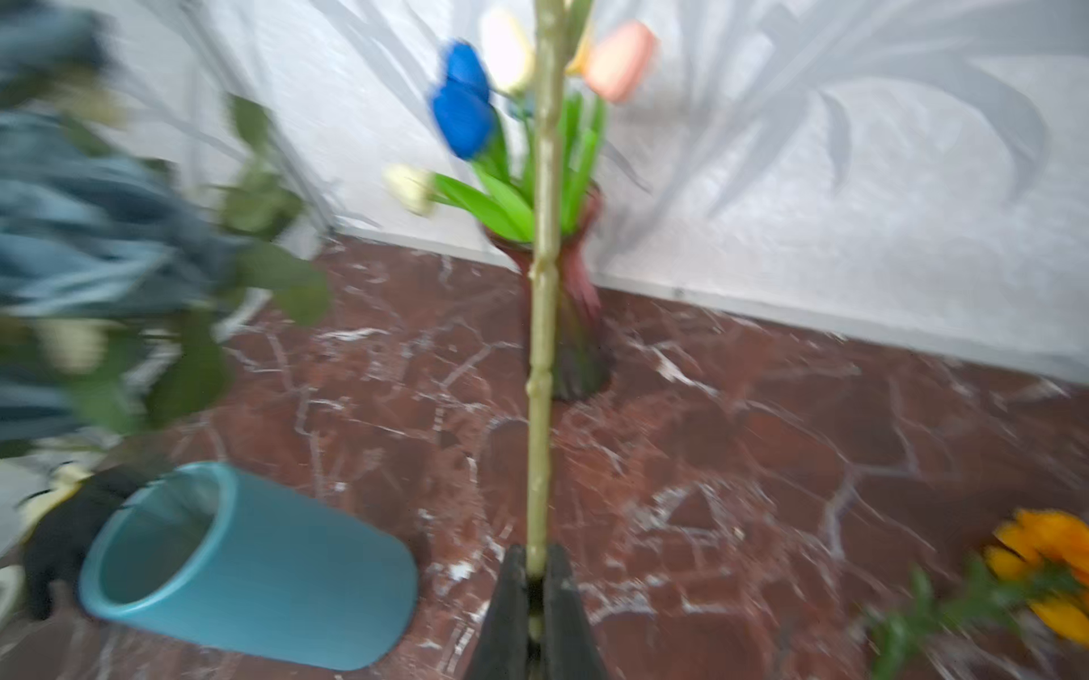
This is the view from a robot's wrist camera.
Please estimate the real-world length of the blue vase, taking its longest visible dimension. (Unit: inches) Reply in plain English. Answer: I'd put the blue vase at 8.8in.
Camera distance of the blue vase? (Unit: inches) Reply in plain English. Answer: About 7.8in.
